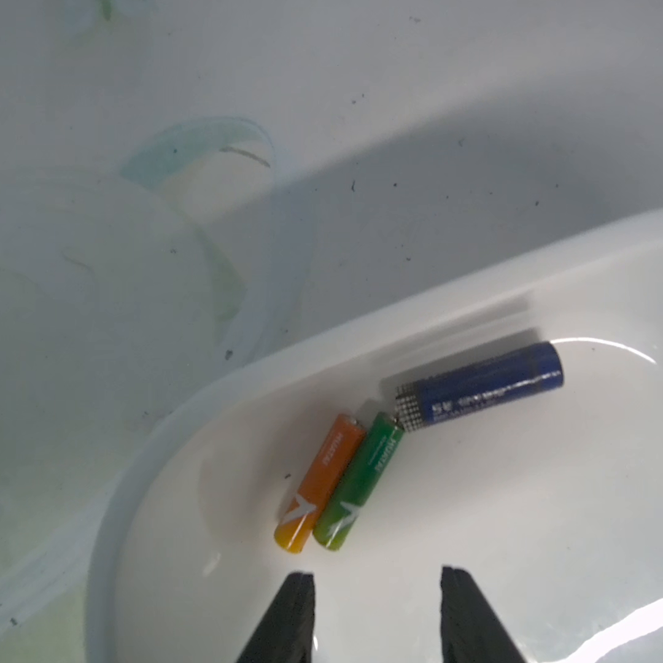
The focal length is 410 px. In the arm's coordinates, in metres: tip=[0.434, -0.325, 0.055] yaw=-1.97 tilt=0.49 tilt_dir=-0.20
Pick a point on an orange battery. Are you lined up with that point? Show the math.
Orange battery: at (346, 433)
Where the gripper would land: (390, 508)
Error right in the picture ≈ -0.013 m
Error up in the picture ≈ 0.023 m
Picture right, in the arm's axes = (cos(yaw), sin(yaw)) = (cos(-1.97), sin(-1.97)) = (-0.389, -0.921)
Picture up, in the arm's axes = (-sin(yaw), cos(yaw)) = (0.921, -0.389)
Move = error right × picture right + error up × picture up = -0.013 × (-0.389, -0.921) + 0.023 × (0.921, -0.389) = (0.026, 0.003) m
New position = tip + move = (0.434, -0.325) + (0.026, 0.003) = (0.460, -0.322) m
Distance to move = √(0.026² + 0.003²) = 0.026 m
Lined up (within 0.02 m)? 0.026 ≥ 0.02, so no
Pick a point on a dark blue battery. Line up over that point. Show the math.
Dark blue battery: at (518, 374)
Where the gripper would land: (390, 508)
Error right in the picture ≈ 0.037 m
Error up in the picture ≈ 0.041 m
Picture right, in the arm's axes = (cos(yaw), sin(yaw)) = (cos(-1.97), sin(-1.97)) = (-0.389, -0.921)
Picture up, in the arm's axes = (-sin(yaw), cos(yaw)) = (0.921, -0.389)
Move = error right × picture right + error up × picture up = 0.037 × (-0.389, -0.921) + 0.041 × (0.921, -0.389) = (0.023, -0.050) m
New position = tip + move = (0.434, -0.325) + (0.023, -0.050) = (0.457, -0.375) m
Distance to move = √(0.023² + (-0.050)²) = 0.055 m
Lined up already (within 0.02 m)? 0.055 ≥ 0.02, so no
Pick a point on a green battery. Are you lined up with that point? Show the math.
Green battery: at (383, 438)
Where the gripper would land: (390, 508)
Error right in the picture ≈ -0.001 m
Error up in the picture ≈ 0.021 m
Picture right, in the arm's axes = (cos(yaw), sin(yaw)) = (cos(-1.97), sin(-1.97)) = (-0.389, -0.921)
Picture up, in the arm's axes = (-sin(yaw), cos(yaw)) = (0.921, -0.389)
Move = error right × picture right + error up × picture up = -0.001 × (-0.389, -0.921) + 0.021 × (0.921, -0.389) = (0.020, -0.007) m
New position = tip + move = (0.434, -0.325) + (0.020, -0.007) = (0.454, -0.332) m
Distance to move = √(0.020² + (-0.007)²) = 0.021 m
Lined up (within 0.02 m)? 0.021 ≥ 0.02, so no
